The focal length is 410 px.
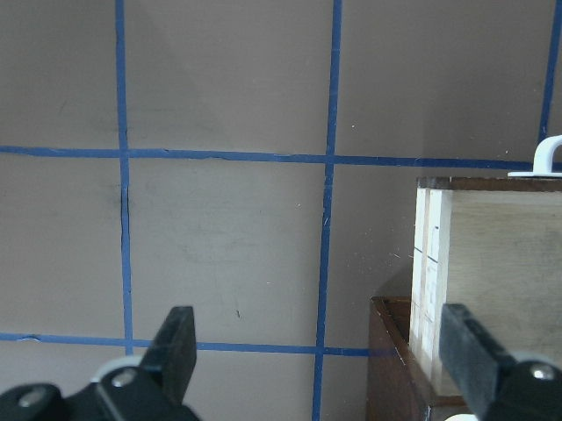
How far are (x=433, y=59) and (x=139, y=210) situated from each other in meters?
0.379

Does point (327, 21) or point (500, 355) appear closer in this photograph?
point (500, 355)

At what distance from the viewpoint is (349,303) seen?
1.644 ft

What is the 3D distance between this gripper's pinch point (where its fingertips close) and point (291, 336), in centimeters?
37.0

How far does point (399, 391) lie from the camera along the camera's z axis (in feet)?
1.213

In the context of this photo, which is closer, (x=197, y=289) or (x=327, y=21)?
(x=327, y=21)

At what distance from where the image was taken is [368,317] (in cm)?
50.4

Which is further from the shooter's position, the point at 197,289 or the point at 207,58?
the point at 197,289

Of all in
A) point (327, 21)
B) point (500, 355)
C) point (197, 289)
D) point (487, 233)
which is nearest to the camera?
point (500, 355)

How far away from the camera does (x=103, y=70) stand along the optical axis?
464mm

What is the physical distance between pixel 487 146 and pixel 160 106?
37.7 centimetres

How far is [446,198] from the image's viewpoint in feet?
1.025

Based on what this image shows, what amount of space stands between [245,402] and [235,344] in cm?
8.0

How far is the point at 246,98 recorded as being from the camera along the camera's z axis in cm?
46.6

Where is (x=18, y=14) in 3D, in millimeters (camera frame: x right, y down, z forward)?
(-302, -219, 456)

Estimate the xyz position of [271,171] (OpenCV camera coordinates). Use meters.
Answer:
(-0.019, -0.044, 0.479)

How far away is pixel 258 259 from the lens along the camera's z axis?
49.5 cm

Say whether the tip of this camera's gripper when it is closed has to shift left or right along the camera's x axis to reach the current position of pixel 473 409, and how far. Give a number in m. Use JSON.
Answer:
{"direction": "right", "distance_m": 0.041}

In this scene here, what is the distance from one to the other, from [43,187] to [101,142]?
0.090 meters

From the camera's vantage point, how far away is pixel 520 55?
1.487ft

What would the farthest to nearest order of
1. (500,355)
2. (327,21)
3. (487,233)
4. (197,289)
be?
(197,289), (327,21), (487,233), (500,355)

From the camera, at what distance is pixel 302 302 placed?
502mm

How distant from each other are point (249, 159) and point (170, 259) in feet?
0.509

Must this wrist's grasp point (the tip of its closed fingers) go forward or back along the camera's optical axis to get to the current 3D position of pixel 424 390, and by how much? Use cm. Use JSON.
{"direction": "forward", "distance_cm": 15.4}

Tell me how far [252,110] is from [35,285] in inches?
13.55

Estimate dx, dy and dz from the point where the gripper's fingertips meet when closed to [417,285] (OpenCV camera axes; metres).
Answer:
(0.104, 0.029, 0.207)

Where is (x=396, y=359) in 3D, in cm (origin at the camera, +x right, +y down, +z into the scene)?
(10.0, 13.8, 37.7)
